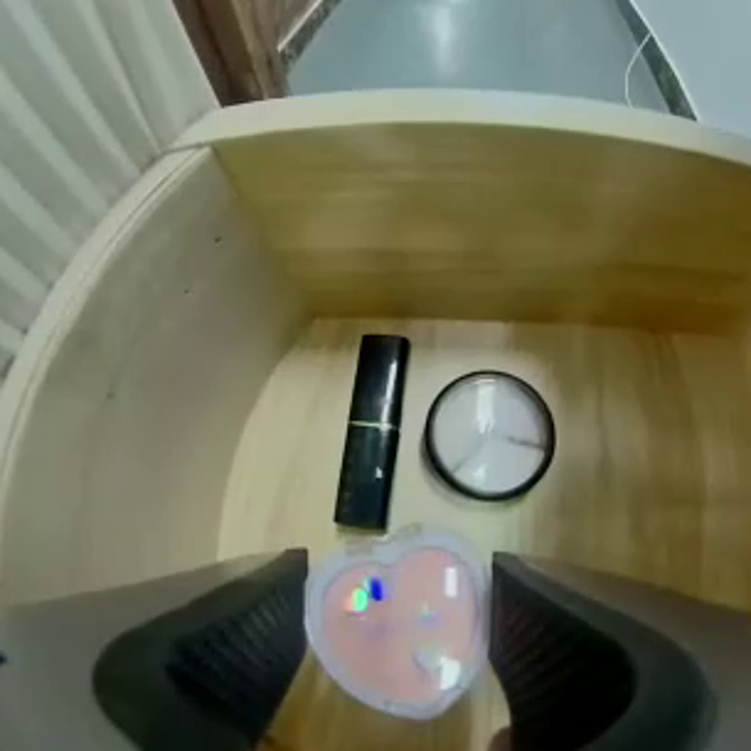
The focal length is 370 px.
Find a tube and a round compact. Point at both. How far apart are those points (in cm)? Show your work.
Tube: pixel (373, 427), depth ≈ 14.6 cm
Round compact: pixel (491, 434), depth ≈ 14.5 cm
Difference in the image plane ≈ 4.7 cm
Depth difference = 14.6 - 14.5 = 0.1 cm
Straight-line distance = √(difference in the image plane² + depth difference²) = √(4.7² + 0.1²) = 4.7 cm
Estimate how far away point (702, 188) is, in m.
0.081
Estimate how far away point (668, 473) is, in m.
0.140
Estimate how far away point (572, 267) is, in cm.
12.4
